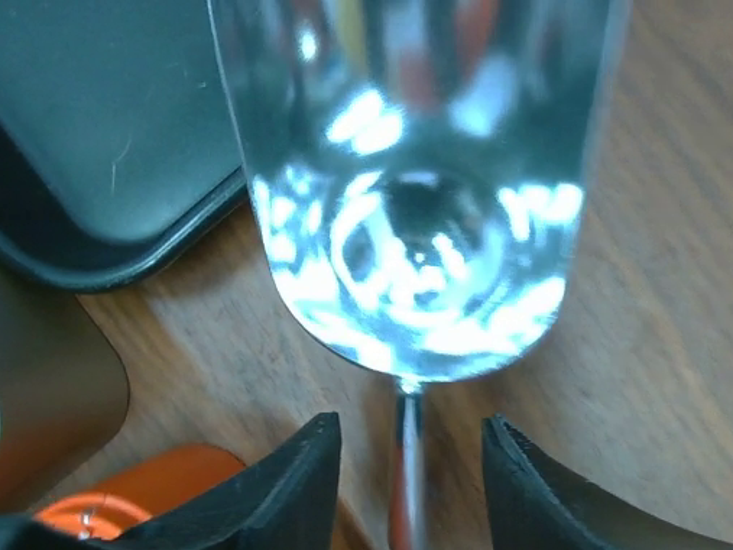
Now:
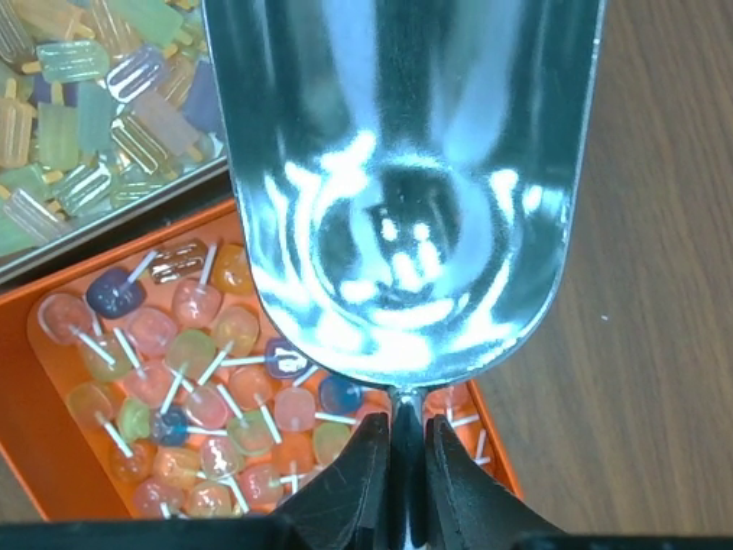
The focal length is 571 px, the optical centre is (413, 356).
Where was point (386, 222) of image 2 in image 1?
moved
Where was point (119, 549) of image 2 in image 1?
on the gripper
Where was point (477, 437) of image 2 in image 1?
out of view
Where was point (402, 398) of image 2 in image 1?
moved
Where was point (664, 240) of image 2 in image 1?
[697, 466]
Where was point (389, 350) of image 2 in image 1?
moved
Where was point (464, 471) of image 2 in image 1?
on the gripper
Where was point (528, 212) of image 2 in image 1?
moved
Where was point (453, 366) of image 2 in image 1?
moved
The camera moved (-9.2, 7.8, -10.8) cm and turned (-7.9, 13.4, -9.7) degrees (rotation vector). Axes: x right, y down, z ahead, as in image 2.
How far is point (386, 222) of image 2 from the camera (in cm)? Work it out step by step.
Match in image 1: it moved, so can't triangulate
Estimated depth ≈ 10.1 cm
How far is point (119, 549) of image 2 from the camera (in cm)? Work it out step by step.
Match in image 1: it moves with the camera, so can't triangulate
Estimated depth ≈ 3.4 cm
